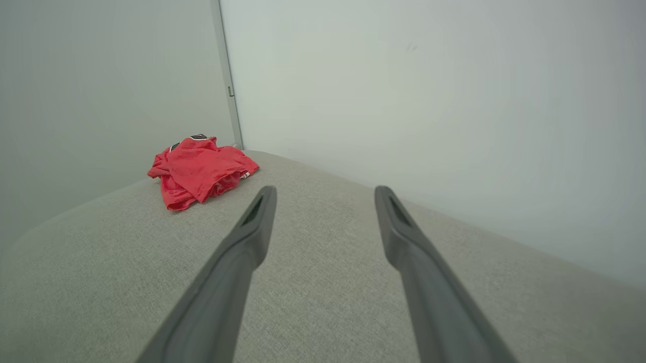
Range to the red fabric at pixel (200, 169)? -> Approx. 0.429 meters.
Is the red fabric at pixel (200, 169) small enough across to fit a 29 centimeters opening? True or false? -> True.
